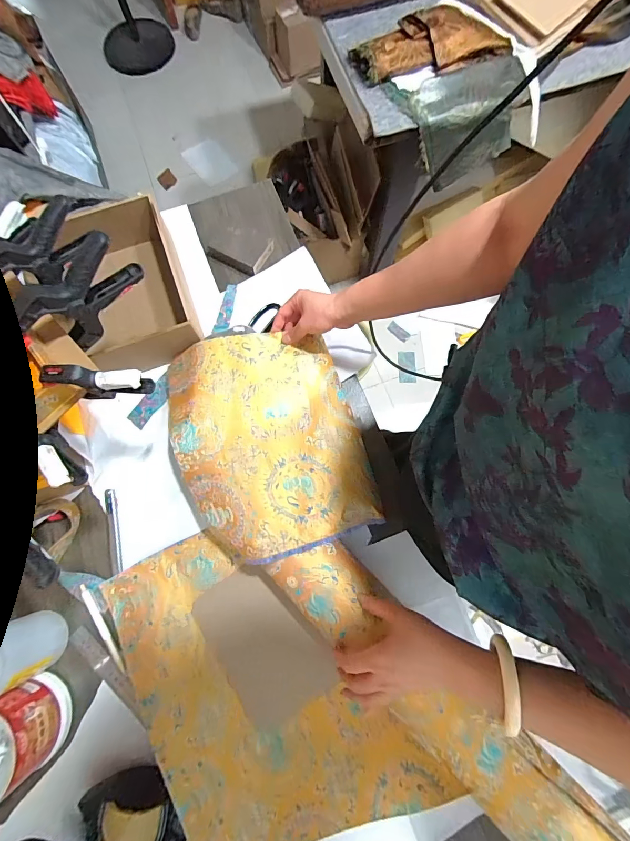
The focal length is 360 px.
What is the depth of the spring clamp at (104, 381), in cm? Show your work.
Edge pixels: (39, 378), (155, 388)
Real size ≈ 12.5 cm
Size in pixels = √((155 - 39)² + (388 - 378)²) = 116 px
Distance from the camera = focal length × real size / size in pixels = 360 × 12.5 / 116 = 38.8 cm
